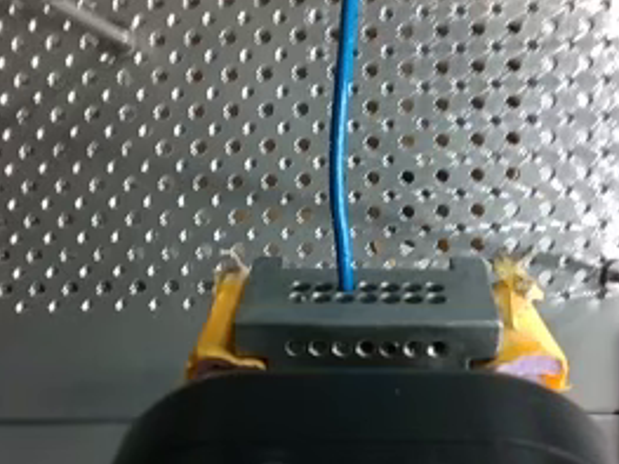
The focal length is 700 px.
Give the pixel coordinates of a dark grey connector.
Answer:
(361, 295)

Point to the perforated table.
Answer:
(45,177)

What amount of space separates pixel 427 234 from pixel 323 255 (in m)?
0.062

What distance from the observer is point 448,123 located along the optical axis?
1.316 ft

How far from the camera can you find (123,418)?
0.436 m

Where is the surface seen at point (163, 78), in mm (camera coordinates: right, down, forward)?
(-84, -88, 421)

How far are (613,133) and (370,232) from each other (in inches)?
5.88

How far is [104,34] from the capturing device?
1.275ft

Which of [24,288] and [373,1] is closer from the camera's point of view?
[373,1]

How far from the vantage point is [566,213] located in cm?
39.8

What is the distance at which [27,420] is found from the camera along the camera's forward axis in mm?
443

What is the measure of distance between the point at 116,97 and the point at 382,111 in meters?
0.154

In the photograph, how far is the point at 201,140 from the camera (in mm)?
418

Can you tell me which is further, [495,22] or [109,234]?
[109,234]

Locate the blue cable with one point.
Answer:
(340, 142)

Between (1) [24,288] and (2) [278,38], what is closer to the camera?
(2) [278,38]

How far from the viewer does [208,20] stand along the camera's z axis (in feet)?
1.358

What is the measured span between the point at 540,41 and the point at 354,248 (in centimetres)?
15.8

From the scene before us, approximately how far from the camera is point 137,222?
1.405 feet

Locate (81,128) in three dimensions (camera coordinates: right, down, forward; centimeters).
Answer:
(-13.2, -6.0, 42.4)
